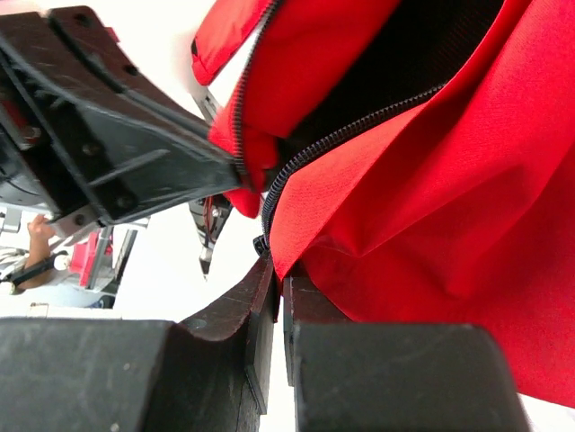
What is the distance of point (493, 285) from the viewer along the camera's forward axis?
0.551ft

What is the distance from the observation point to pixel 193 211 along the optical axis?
1.862 feet

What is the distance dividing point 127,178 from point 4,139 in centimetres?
5.3

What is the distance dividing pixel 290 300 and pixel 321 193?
42mm

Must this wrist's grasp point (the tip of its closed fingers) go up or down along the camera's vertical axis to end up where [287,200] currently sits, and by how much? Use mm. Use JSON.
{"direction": "up", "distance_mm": 24}

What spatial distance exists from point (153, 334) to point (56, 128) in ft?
0.547

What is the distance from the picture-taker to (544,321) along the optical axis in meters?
0.153

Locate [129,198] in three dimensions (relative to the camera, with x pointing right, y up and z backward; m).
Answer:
(-0.085, 0.008, -0.179)

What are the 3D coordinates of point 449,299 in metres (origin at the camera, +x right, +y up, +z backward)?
(0.077, -0.043, -0.174)

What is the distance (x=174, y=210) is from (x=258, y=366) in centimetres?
63.8

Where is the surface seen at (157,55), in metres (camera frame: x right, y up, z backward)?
(-0.258, 0.295, -0.655)

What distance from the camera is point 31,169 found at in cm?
16.4

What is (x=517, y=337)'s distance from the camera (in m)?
0.158

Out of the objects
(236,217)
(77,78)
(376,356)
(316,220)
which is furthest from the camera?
(236,217)

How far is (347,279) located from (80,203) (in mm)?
137

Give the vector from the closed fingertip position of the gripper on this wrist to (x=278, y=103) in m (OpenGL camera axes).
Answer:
(-0.002, 0.065, 0.000)

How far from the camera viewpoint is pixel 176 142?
149 mm

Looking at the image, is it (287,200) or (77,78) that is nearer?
(287,200)

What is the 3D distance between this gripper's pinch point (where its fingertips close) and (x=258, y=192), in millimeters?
31

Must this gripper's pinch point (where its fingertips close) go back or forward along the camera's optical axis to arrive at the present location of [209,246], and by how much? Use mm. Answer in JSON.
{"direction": "forward", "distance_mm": 334}

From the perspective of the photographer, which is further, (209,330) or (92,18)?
(92,18)

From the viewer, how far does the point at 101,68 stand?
163mm

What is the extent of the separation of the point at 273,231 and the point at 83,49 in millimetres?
129

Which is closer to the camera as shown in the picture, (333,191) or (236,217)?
(333,191)

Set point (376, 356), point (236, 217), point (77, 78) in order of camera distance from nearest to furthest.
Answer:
point (376, 356) → point (77, 78) → point (236, 217)

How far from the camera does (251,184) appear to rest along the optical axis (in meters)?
0.152

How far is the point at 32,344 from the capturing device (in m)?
0.032
